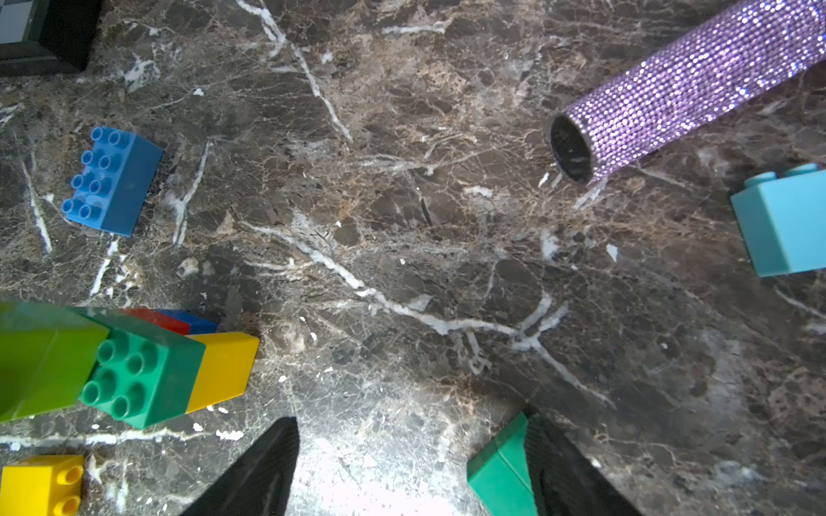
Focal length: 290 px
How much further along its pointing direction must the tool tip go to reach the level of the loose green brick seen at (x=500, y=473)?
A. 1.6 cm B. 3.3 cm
A

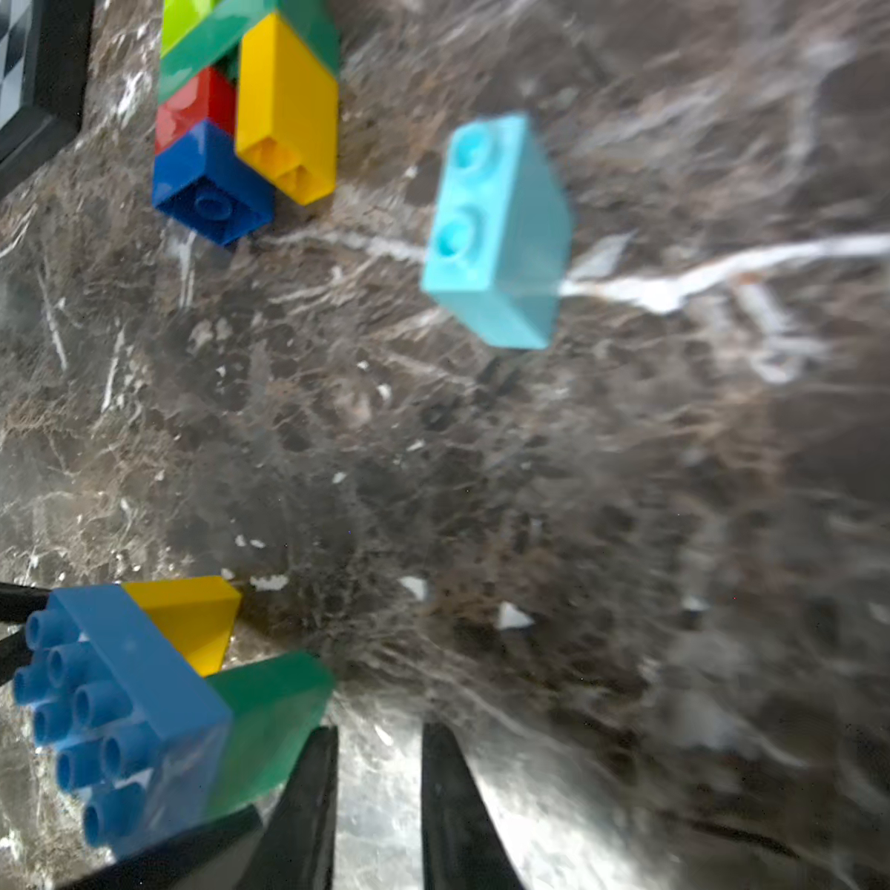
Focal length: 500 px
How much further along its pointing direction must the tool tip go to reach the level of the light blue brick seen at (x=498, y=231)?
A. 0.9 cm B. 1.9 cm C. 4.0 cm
C

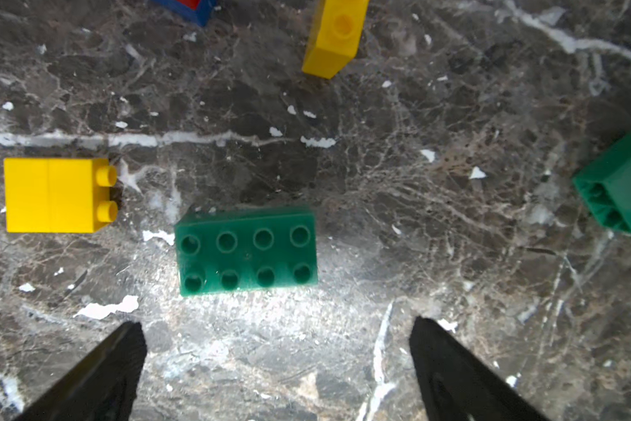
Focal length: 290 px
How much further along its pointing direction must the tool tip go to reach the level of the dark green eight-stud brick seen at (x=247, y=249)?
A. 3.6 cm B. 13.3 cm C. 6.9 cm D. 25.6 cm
A

